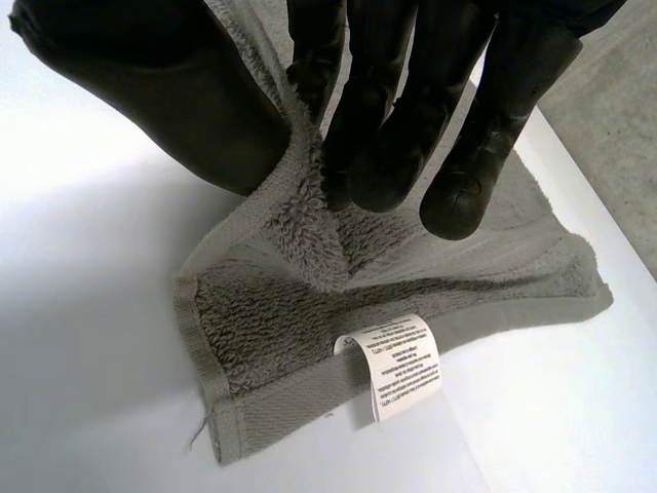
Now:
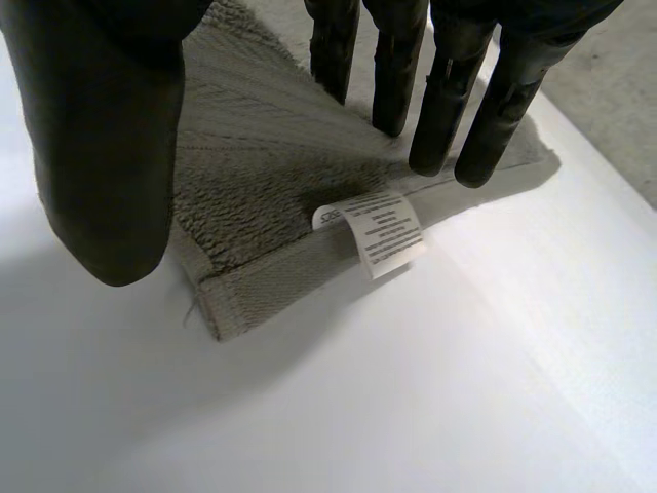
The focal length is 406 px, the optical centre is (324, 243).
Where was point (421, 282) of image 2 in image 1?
[415, 433]
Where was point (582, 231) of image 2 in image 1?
[615, 384]
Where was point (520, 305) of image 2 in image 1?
[522, 474]
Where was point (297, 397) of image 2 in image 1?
out of view
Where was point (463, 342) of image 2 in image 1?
out of view
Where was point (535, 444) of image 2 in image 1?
out of view
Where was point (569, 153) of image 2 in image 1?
[620, 281]
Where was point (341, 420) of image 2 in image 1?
out of view
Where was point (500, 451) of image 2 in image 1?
out of view
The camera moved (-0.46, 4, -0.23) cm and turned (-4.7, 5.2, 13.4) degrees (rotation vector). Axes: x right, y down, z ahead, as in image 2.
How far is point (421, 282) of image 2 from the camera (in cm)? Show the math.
In image 1: (415, 433)
Lens distortion: small
Corrected for the turn = (415, 433) rotated by (4.7, -5.2, -13.4) degrees = (410, 370)
Disparity in y = 370 - 282 = 88 px
Pixels from centre = 370 - 243 = 127 px
Depth = (focal length * move down - pixels from centre * move ahead) / disparity = (406 * 4 - 127 * (-0.23)) / 88 = (1624 - (-29.21)) / 88 = 1653.21 / 88 = 18.8 cm
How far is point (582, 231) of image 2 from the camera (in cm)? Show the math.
In image 1: (615, 384)
Lens distortion: small
Corrected for the turn = (615, 384) rotated by (4.7, -5.2, -13.4) degrees = (577, 280)
Disparity in y = 280 - 231 = 49 px
Pixels from centre = 280 - 243 = 37 px
Depth = (focal length * move down - pixels from centre * move ahead) / disparity = (406 * 4 - 37 * (-0.23)) / 49 = (1624 - (-8.51)) / 49 = 1632.51 / 49 = 33.3 cm
